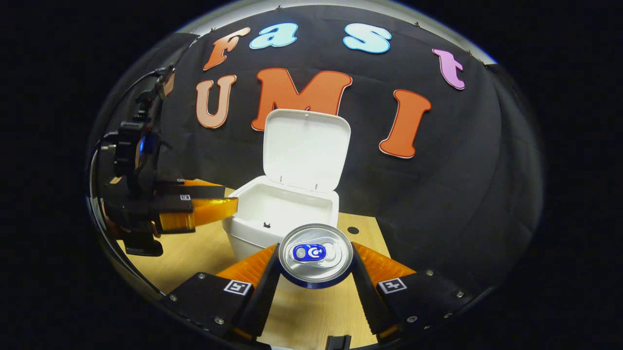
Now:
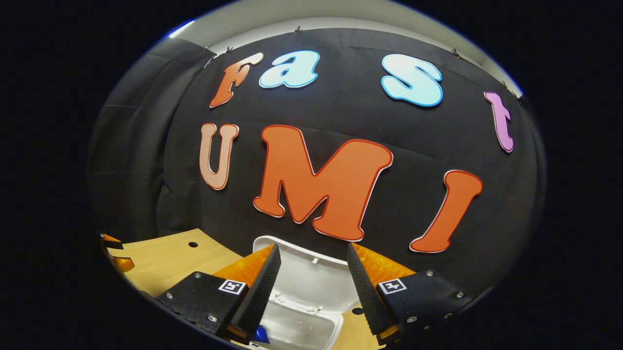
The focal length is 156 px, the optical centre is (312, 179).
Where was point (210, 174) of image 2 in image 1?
[209, 117]
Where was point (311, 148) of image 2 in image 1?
[295, 79]
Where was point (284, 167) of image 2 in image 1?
[276, 93]
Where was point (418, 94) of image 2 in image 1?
[370, 46]
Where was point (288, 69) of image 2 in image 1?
[273, 36]
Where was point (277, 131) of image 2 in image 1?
[269, 72]
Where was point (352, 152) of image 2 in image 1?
[323, 78]
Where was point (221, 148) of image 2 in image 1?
[220, 94]
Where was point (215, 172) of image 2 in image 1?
[214, 114]
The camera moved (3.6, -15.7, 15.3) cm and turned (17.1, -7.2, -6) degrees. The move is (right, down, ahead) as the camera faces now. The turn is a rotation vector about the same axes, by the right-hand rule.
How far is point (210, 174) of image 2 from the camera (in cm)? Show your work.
Same point in image 1: (209, 117)
Lens distortion: too large to triangulate
Estimated depth ≈ 51.7 cm
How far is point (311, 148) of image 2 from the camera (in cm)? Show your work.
Same point in image 1: (295, 79)
Lens distortion: too large to triangulate
Estimated depth ≈ 35.8 cm
